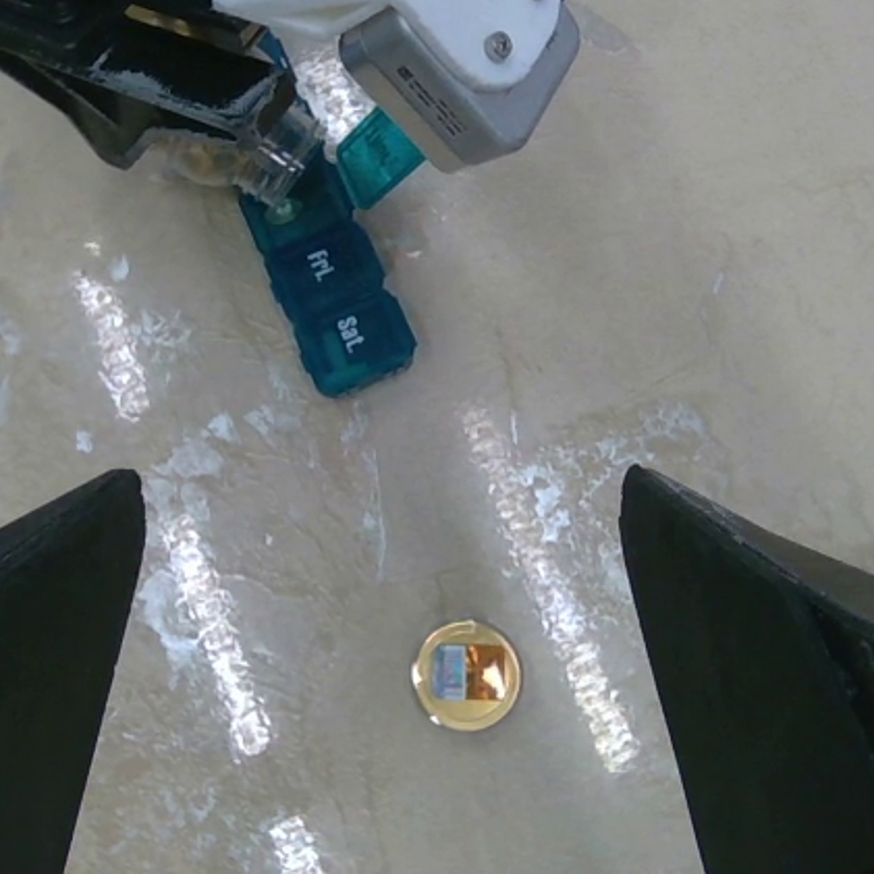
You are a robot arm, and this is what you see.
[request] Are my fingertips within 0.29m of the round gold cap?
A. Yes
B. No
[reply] A
